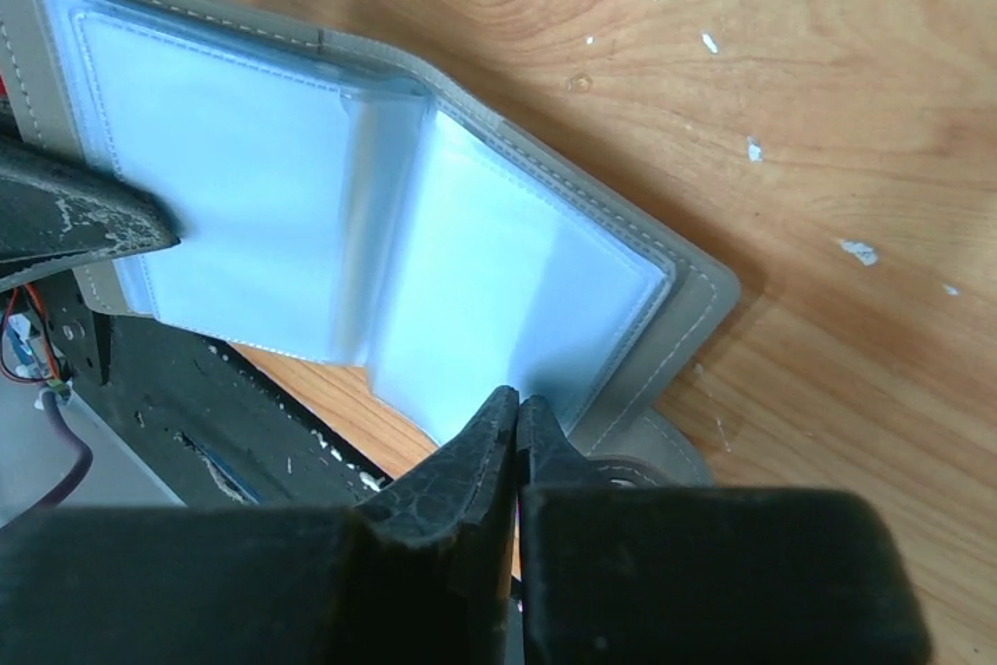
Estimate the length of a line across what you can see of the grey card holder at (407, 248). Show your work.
Physical size ≈ 15.0 cm
Opposite edges: (7, 85), (692, 352)
Size in pixels = √((692 - 7)² + (352 - 85)²) = 735 px
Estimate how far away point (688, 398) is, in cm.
13.4
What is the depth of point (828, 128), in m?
0.102
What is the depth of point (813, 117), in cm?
10.3
